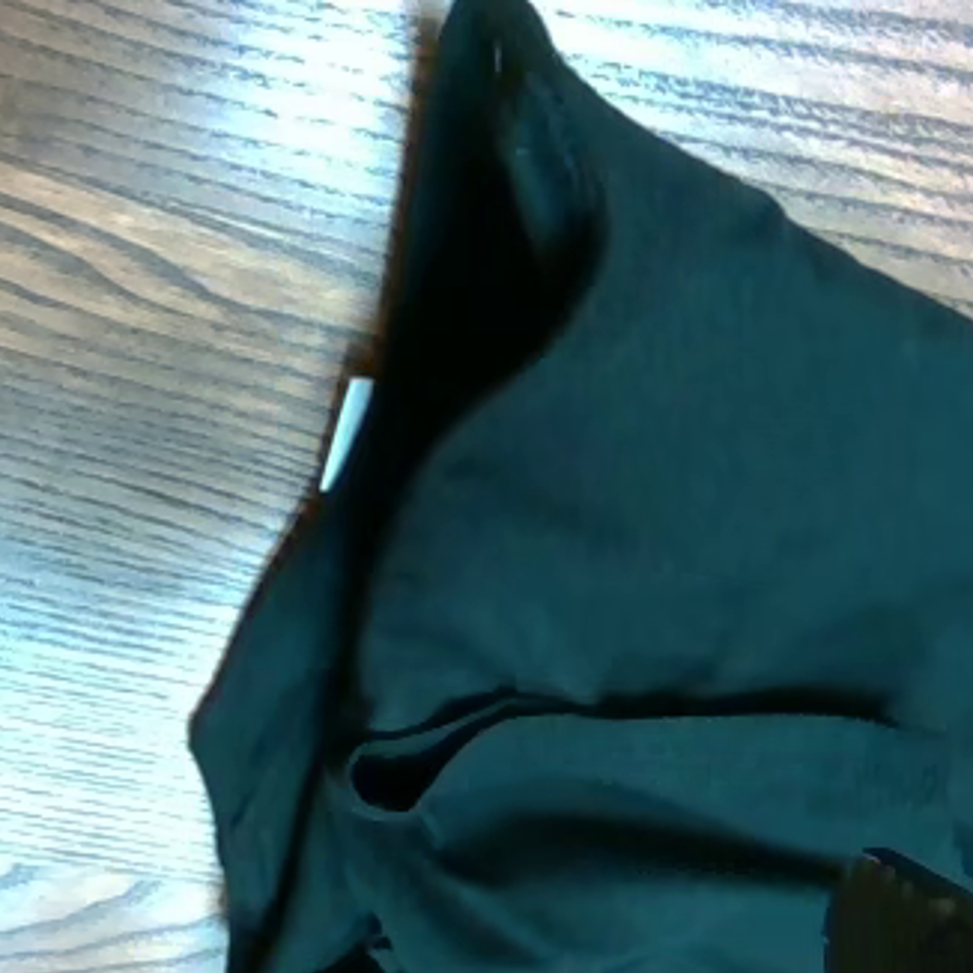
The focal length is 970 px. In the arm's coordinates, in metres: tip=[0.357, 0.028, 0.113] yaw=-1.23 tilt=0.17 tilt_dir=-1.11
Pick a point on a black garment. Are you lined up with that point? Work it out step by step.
Black garment: pixel (747, 598)
Where the gripper would land: (278, 457)
Offset right in the image ≈ 0.112 m
Offset up in the image ≈ -0.040 m
Image right, in the arm's axes = (cos(yaw), sin(yaw)) = (cos(-1.23), sin(-1.23)) = (0.334, -0.942)
Image up, in the arm's axes = (-sin(yaw), cos(yaw)) = (0.942, 0.334)
Move = offset right × image right + offset up × image up = 0.112 × (0.334, -0.942) + (-0.040) × (0.942, 0.334) = (0.000, -0.119) m
Target = tip + move = (0.357, 0.028) + (0.000, -0.119) = (0.357, -0.091) m
Distance to move = √(0.000² + (-0.119)²) = 0.119 m
Lined up (within 0.02 m)? 0.119 ≥ 0.02, so no
